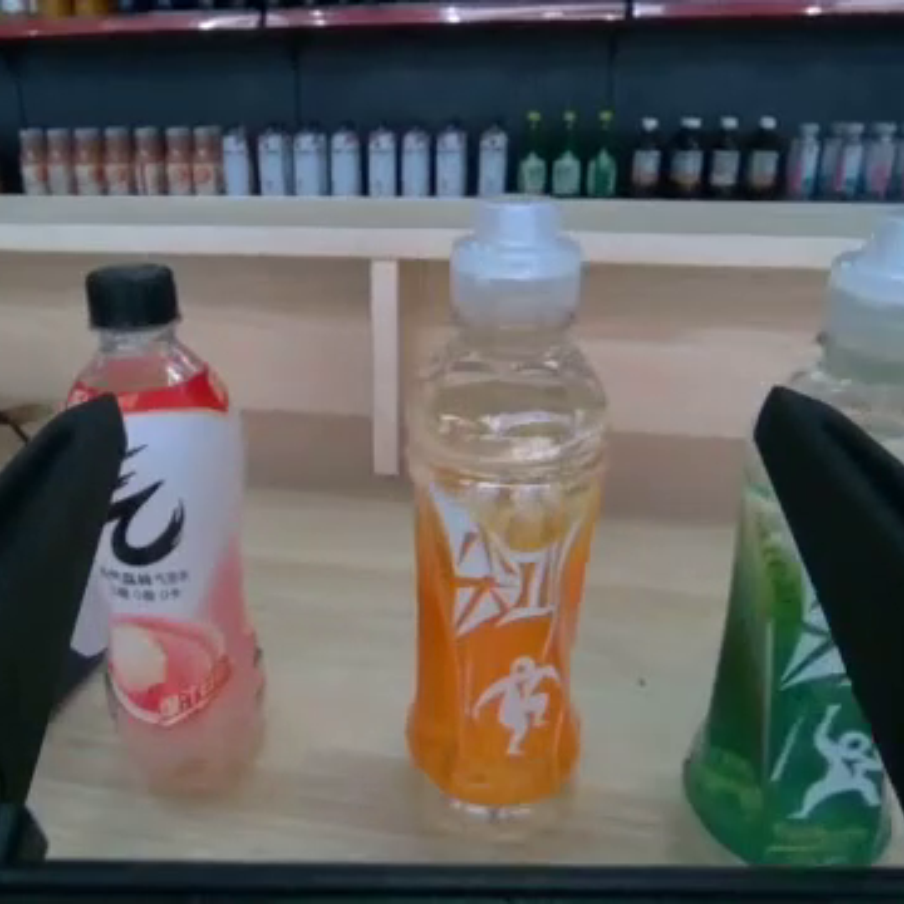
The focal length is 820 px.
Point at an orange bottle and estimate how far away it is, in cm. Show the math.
Pixel: (508, 413)
Edges: (414, 511), (595, 512)
Apparent size = √((595 − 414)² + (512 − 511)²) = 181 px
True size ≈ 5.6 cm
Distance = focal length × true size ÷ apparent size = 820 × 5.6 ÷ 181 = 25.4 cm
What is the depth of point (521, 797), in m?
0.306
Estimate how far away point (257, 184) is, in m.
2.059
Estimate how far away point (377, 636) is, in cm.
44.1
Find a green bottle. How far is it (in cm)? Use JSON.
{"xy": [531, 166], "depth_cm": 194.5}
